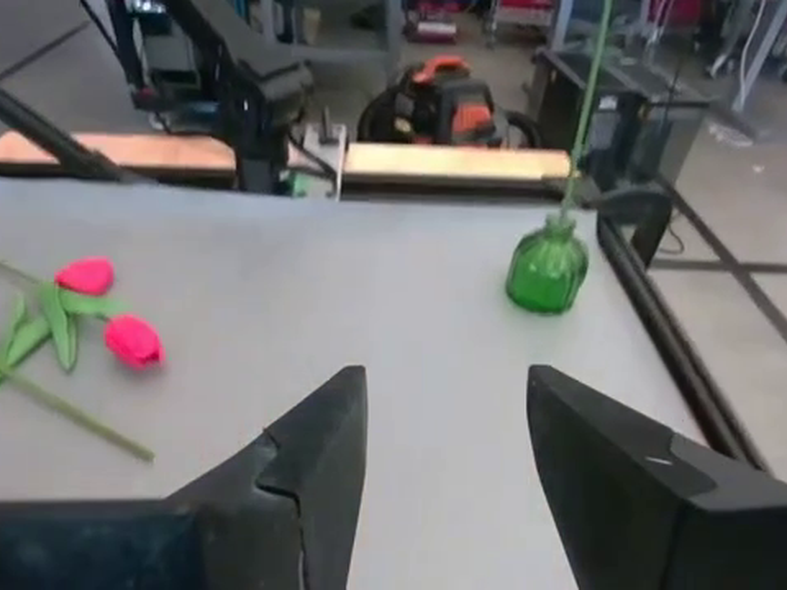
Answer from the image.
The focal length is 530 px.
<question>How much is the width of the green vase? Report lengths in m.</question>
<answer>Approximately 0.06 m.</answer>
<question>What depth would a depth sensor at the camera report for the thin green-leaved flower stem at x=58, y=403? Report lengths in m.</question>
<answer>Approximately 0.37 m.</answer>
<question>How far apart, point to point, are the thin green-leaved flower stem at x=58, y=403 and the green vase at x=550, y=259? Report lengths in m.</question>
<answer>Approximately 0.39 m.</answer>
